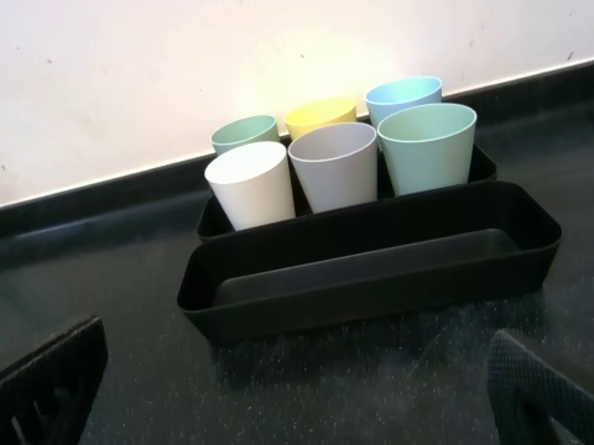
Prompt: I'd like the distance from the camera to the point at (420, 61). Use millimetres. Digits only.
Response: 456

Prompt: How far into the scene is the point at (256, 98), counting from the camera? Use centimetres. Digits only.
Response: 47.5

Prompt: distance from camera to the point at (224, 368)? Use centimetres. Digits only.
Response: 28.0

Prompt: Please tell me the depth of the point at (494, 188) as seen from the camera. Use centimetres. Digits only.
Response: 31.2

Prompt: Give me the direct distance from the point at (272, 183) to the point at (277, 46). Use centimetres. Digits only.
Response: 19.7

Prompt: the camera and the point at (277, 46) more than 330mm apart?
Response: Yes.

